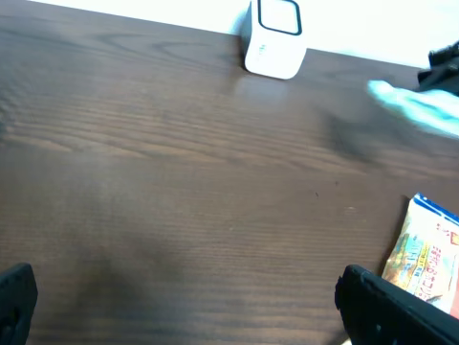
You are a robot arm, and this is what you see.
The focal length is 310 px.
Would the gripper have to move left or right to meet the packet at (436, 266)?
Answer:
right
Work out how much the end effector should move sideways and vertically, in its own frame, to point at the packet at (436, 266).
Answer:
right: 8.6 in and down: 4.6 in
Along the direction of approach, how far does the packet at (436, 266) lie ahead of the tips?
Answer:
approx. 5.2 in
